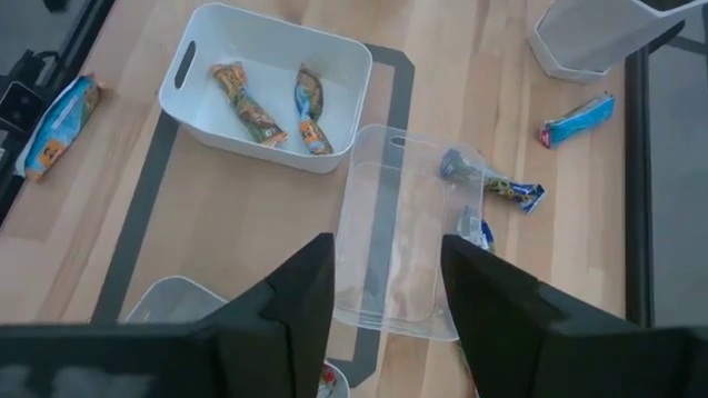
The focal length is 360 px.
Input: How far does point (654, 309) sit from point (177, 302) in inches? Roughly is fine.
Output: Around 22 inches.
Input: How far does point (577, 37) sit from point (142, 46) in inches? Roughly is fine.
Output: Around 22 inches.
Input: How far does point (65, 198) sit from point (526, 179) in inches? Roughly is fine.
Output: Around 22 inches.
